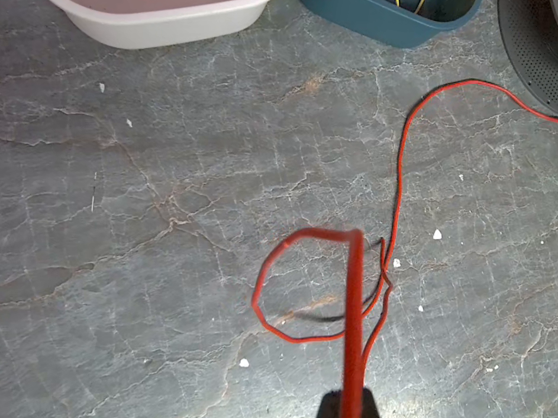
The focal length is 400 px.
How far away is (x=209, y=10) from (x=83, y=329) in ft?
0.69

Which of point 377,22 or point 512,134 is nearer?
point 377,22

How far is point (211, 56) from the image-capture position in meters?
0.32

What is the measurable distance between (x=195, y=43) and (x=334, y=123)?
12.4 cm

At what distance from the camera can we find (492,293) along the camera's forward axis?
355 mm

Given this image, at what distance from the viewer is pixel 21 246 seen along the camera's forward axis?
28.8cm

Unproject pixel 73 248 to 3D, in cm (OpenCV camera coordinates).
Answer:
(-13.2, 2.3, 29.4)

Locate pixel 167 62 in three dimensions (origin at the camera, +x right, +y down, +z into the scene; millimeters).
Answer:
(-80, -104, 314)

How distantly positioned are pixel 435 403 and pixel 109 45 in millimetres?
371

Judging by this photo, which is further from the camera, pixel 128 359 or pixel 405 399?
pixel 405 399

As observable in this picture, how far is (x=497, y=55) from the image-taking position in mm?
378

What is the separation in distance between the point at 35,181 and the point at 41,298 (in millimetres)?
71

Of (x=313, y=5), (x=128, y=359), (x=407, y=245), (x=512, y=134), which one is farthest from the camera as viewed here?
(x=512, y=134)

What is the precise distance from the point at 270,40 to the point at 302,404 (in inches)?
10.70

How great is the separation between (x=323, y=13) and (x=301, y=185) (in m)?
0.14

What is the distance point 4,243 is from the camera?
0.29 metres

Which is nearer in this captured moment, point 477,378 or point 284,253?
point 284,253

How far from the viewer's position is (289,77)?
1.087 ft

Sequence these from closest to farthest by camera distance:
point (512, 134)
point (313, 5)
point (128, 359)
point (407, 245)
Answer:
point (128, 359), point (313, 5), point (407, 245), point (512, 134)

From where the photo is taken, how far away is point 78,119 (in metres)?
0.30

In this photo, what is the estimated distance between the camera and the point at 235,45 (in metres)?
0.32

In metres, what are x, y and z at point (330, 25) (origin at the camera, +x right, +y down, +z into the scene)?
(0.047, -0.152, 0.342)

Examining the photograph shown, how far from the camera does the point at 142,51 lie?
1.020 ft
